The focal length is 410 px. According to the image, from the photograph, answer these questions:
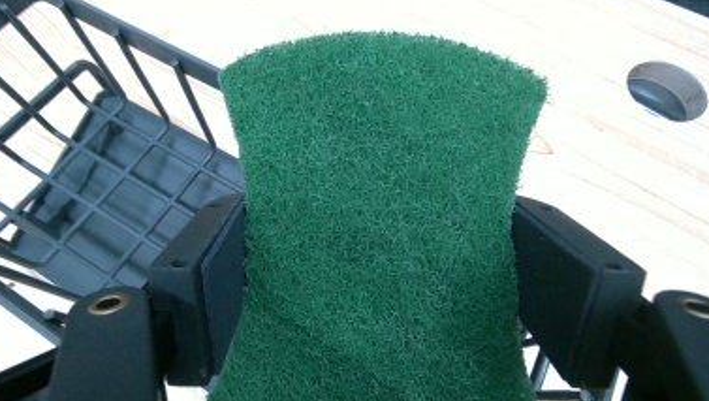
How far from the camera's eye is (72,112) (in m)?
0.249

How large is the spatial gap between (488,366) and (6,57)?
0.342 m

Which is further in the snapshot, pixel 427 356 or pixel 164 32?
pixel 164 32

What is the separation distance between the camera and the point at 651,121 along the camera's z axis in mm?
263

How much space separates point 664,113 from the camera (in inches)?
10.56

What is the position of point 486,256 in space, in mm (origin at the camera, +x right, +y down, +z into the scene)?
(27, 12, 85)

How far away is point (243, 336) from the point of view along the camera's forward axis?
0.280 feet

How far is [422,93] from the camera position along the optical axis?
84 millimetres

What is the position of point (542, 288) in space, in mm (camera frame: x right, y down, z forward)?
(36, 17, 79)

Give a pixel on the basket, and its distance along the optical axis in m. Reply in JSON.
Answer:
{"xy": [64, 172], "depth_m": 0.194}

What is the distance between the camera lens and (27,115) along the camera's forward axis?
0.175 meters

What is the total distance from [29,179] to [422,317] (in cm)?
25.3

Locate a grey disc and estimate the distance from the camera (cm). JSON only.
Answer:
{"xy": [666, 89], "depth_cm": 27.8}

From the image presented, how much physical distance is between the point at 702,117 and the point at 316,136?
29.4 centimetres

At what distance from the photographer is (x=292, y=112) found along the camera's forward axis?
8.6cm

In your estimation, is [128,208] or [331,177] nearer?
[331,177]

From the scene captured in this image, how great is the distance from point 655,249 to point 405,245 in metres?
0.209

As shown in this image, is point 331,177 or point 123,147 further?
point 123,147

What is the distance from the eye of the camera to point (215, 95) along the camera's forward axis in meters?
0.257
